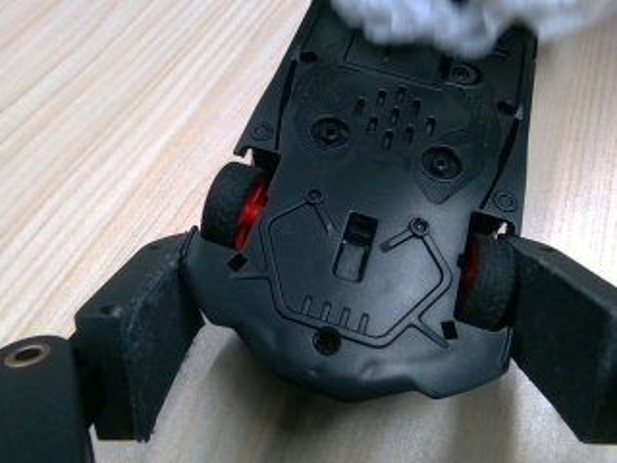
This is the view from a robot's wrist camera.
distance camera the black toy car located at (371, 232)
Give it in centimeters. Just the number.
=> 8.3
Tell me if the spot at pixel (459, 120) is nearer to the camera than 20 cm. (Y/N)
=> Y
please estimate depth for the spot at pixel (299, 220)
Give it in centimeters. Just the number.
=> 8.2
